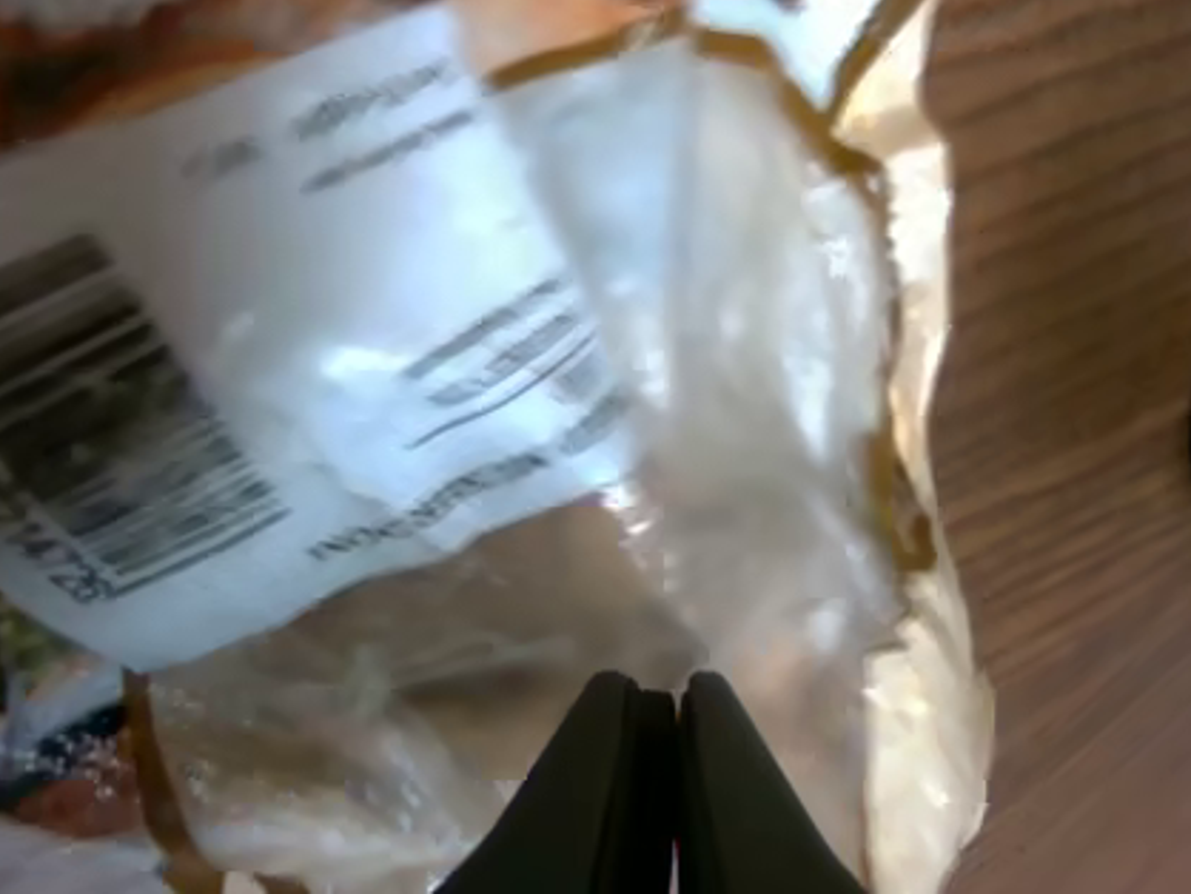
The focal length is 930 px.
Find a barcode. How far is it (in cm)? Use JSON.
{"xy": [41, 348], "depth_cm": 8.0}
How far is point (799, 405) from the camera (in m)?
0.13
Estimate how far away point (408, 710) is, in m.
0.11
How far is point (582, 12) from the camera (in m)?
0.10
